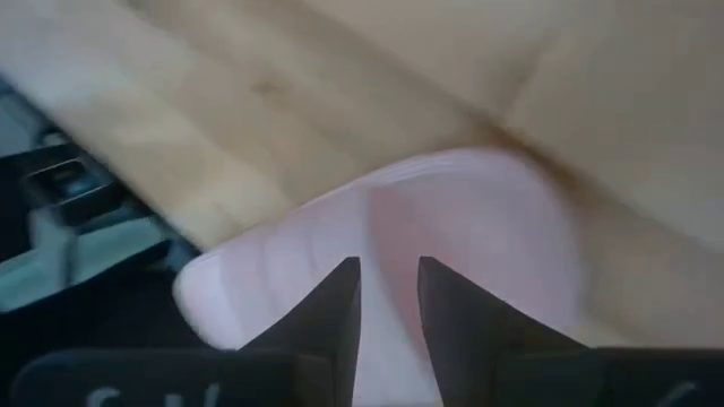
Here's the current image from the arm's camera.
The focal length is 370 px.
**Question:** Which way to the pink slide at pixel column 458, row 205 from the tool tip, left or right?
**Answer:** Looks like right.

